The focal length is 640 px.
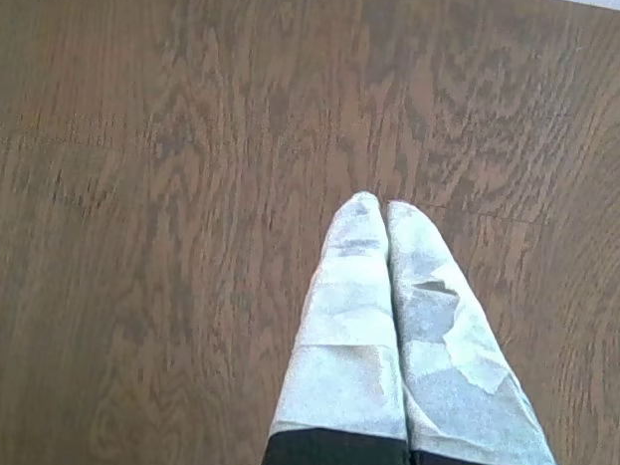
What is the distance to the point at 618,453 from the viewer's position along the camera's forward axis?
24.22 inches

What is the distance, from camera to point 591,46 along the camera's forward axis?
0.639m

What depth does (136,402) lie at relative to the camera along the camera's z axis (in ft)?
1.988

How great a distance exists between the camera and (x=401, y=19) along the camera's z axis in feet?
2.090

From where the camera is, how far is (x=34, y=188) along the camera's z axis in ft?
2.034

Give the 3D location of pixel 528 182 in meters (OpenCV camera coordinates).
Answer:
(0.217, -0.049, 0.629)

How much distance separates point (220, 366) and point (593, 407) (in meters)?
0.369

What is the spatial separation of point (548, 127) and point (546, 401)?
0.888ft

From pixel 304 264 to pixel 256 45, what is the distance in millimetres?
220

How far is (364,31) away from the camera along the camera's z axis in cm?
63.6

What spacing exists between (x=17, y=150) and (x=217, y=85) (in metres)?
0.203

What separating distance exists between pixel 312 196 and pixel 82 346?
0.862 ft

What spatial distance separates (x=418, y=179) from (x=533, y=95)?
14.5 centimetres

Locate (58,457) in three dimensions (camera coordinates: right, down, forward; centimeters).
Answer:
(-23.8, 21.3, 60.1)

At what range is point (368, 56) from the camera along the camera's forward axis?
0.634m

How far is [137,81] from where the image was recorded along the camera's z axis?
62.9cm

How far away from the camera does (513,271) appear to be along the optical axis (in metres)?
0.624

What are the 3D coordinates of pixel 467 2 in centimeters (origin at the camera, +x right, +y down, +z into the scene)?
(15.7, -22.8, 63.9)
